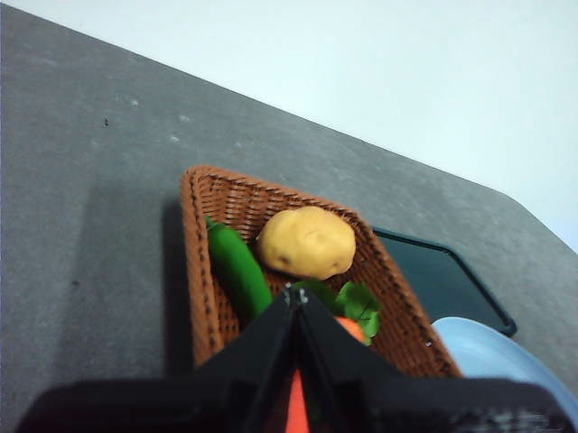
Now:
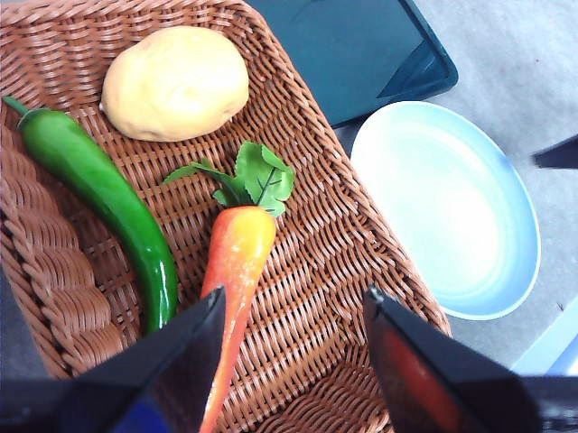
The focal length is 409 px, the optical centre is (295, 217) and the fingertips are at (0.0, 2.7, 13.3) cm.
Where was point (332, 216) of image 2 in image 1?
[411, 362]
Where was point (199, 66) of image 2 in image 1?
[329, 226]
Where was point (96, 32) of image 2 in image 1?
[266, 201]
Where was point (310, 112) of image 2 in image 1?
[397, 280]
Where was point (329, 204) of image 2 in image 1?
[409, 352]
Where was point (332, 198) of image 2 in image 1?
[412, 345]
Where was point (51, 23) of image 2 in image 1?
[247, 187]
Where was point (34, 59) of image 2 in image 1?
[227, 203]
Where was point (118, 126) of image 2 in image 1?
[264, 252]
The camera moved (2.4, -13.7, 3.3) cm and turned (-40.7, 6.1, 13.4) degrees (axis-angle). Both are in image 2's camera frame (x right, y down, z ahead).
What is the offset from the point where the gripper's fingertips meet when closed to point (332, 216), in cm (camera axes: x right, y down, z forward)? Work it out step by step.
Same point in image 1: (411, 362)
Lens distortion: small
Without the rotation = (411, 362) rotated by (40.7, -6.1, -13.4) degrees = (362, 34)
Disparity in y = 34 - 216 = -182 px
Pixels from centre = 34 - 217 = -183 px
Depth = (focal length × move down - pixels from centre × move ahead) / disparity = (409 × (-13.7) - (-183) × 3.3) / (-182) = (-5603.3 - (-603.9)) / (-182) = -4999.4 / (-182) = 27.5 cm
Right of the camera = (x - centre x) × depth / focal length = (332 - 295) × 27.5 / 409 = 2.5 cm
Down from the camera = (y - centre y) × depth / focal length = (216 - 217) × 27.5 / 409 = -0.1 cm
From the fingertips = (right, down, depth) - fingertips = (2.5, -0.1, 27.5) - (0.0, 2.7, 13.3) = (2.5, -2.8, 14.2) cm
Between the fingers? no
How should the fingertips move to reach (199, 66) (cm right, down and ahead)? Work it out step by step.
Same point in image 1: (329, 226)
Lens distortion: small
Without the rotation = (329, 226) rotated by (40.7, -6.1, -13.4) degrees = (246, -122)
Disparity in y = -122 - 66 = -188 px
Pixels from centre = -122 - 217 = -339 px
Depth = (focal length × move down - pixels from centre × move ahead) / disparity = (409 × (-13.7) - (-339) × 3.3) / (-188) = (-5603.3 - (-1118.7)) / (-188) = -4484.6 / (-188) = 23.9 cm
Right of the camera = (x - centre x) × depth / focal length = (199 - 295) × 23.9 / 409 = -5.6 cm
Down from the camera = (y - centre y) × depth / focal length = (66 - 217) × 23.9 / 409 = -8.8 cm
From the fingertips = (right, down, depth) - fingertips = (-5.6, -8.8, 23.9) - (0.0, 2.7, 13.3) = (-5.6, -11.5, 10.6) cm
Between the fingers? no
